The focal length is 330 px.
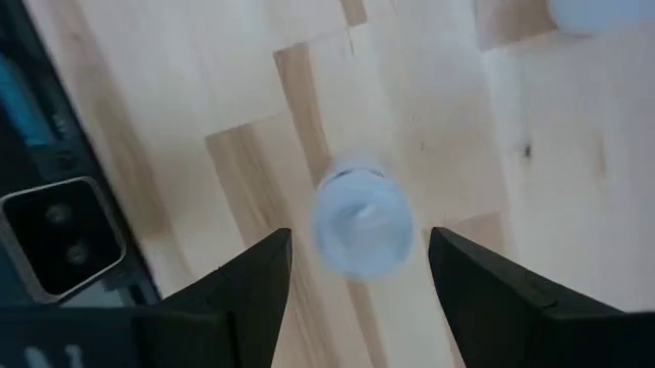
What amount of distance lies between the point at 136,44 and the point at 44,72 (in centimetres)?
4.4

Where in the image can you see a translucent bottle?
(360,222)

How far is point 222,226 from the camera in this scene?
0.531 feet

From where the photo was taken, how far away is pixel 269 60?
0.470 ft

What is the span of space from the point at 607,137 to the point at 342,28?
0.425 feet

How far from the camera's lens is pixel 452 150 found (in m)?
0.152

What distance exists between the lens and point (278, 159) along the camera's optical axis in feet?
0.504

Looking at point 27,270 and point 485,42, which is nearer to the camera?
point 27,270

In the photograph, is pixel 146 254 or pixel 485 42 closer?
pixel 485 42

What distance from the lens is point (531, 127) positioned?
14.9 cm

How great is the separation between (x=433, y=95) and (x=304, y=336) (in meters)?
0.138

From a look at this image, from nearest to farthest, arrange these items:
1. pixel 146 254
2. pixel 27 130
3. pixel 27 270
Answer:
pixel 27 270
pixel 27 130
pixel 146 254

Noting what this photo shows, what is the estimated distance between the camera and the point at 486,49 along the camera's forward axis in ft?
0.463

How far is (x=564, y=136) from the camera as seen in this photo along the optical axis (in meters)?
0.150

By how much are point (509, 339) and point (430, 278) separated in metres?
0.104

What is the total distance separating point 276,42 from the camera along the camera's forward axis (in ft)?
0.464

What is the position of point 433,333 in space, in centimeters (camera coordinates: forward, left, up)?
(17.5, -5.5, -7.9)

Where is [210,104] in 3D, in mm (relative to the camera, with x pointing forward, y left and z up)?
(148, 54, 36)
